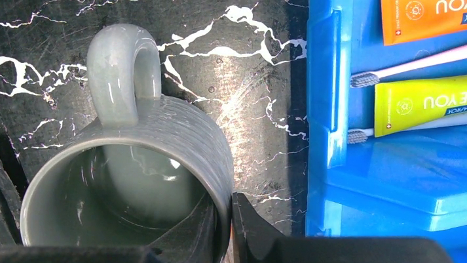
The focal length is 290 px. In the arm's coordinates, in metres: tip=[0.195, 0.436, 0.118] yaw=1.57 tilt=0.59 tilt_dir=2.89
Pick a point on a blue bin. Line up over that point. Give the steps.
Blue bin: pixel (411, 183)
Spot straight below the gripper: (197, 148)
Error right in the picture ≈ 0.122 m
Error up in the picture ≈ -0.003 m
Picture right, in the arm's axes = (cos(yaw), sin(yaw)) = (cos(1.57), sin(1.57)) = (0.001, 1.000)
Picture up, in the arm's axes = (-sin(yaw), cos(yaw)) = (-1.000, 0.001)
Move = error right × picture right + error up × picture up = 0.122 × (0.001, 1.000) + (-0.003) × (-1.000, 0.001) = (0.003, 0.122) m
Target = tip + move = (0.195, 0.436) + (0.003, 0.122) = (0.198, 0.558) m
Distance to move = √(0.003² + 0.122²) = 0.122 m
Lined up to begin with (within 0.02 m)? 0.122 ≥ 0.02, so no
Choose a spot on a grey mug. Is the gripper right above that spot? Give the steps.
Grey mug: pixel (124, 182)
Spot straight below the gripper: (197, 148)
Error right in the picture ≈ -0.051 m
Error up in the picture ≈ -0.003 m
Picture right, in the arm's axes = (cos(yaw), sin(yaw)) = (cos(1.57), sin(1.57)) = (0.001, 1.000)
Picture up, in the arm's axes = (-sin(yaw), cos(yaw)) = (-1.000, 0.001)
Move = error right × picture right + error up × picture up = -0.051 × (0.001, 1.000) + (-0.003) × (-1.000, 0.001) = (0.003, -0.051) m
Target = tip + move = (0.195, 0.436) + (0.003, -0.051) = (0.198, 0.385) m
Distance to move = √(0.003² + (-0.051)²) = 0.051 m
Lined up (within 0.02 m)? 0.051 ≥ 0.02, so no
